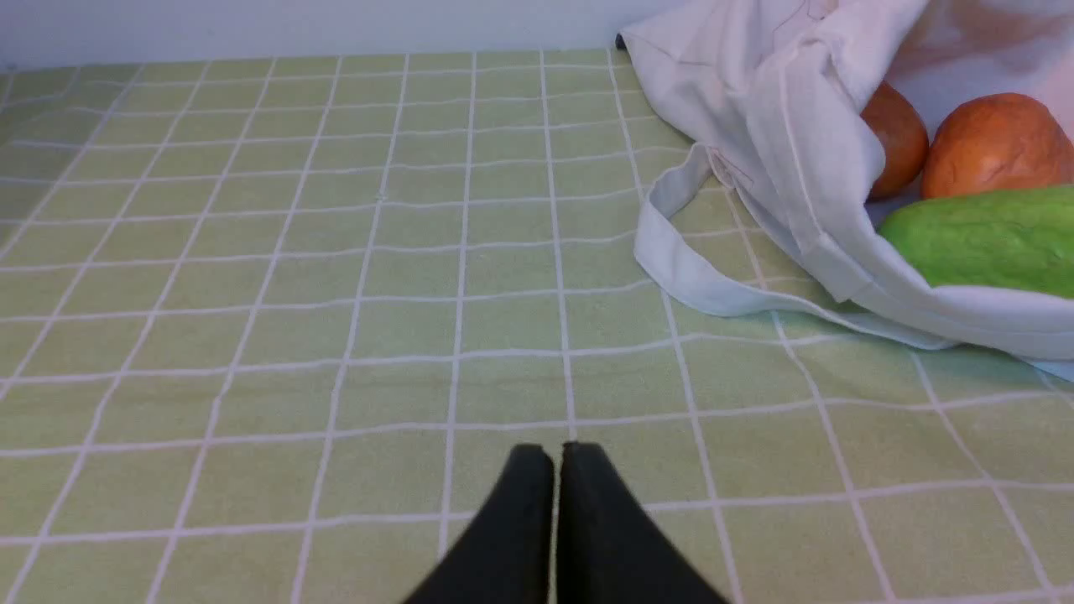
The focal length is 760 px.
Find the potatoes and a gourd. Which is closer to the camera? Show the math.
Potatoes: at (898, 138), depth ~ 35.5 cm
Gourd: at (982, 239), depth ~ 28.5 cm
Compare the depths: 28.5 < 35.5
Closer to the camera: gourd
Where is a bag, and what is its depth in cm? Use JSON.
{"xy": [754, 110], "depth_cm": 31.1}
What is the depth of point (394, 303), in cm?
34.6
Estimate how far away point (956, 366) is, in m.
0.306
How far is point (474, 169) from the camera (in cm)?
42.5
